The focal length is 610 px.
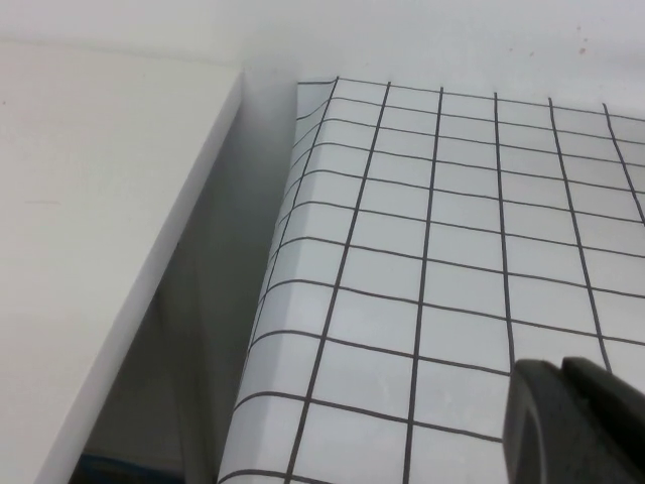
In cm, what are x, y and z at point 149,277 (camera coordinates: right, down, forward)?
(-10.5, 1.4, 37.9)

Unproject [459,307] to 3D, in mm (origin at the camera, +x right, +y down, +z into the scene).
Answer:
(81, 30, 353)

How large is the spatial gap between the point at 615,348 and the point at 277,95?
1.279 feet

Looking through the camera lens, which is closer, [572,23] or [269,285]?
[269,285]

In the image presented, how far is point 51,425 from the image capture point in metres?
0.280

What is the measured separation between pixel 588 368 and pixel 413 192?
34.7 centimetres

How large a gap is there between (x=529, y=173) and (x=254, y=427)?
30.9cm

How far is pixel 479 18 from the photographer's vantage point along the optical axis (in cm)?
54.2

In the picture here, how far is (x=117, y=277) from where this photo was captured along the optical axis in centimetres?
35.9

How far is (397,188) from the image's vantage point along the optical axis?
1.470 feet

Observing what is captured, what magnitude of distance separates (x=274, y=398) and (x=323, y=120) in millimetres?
296

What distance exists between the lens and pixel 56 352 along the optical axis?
313 millimetres

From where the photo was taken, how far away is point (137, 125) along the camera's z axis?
0.496 metres

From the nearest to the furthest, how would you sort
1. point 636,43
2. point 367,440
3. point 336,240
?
point 367,440 < point 336,240 < point 636,43

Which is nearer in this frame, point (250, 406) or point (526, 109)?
point (250, 406)

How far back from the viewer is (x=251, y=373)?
1.026ft

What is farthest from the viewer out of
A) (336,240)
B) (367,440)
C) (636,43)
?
(636,43)

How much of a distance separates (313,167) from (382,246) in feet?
0.347

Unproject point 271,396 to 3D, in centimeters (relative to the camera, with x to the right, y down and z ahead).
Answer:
(-2.3, 6.8, 29.5)

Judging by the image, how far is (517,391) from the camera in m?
0.107

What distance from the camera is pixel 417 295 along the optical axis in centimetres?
35.8

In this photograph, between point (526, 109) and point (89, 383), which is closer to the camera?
point (89, 383)

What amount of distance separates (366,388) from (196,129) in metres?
0.287
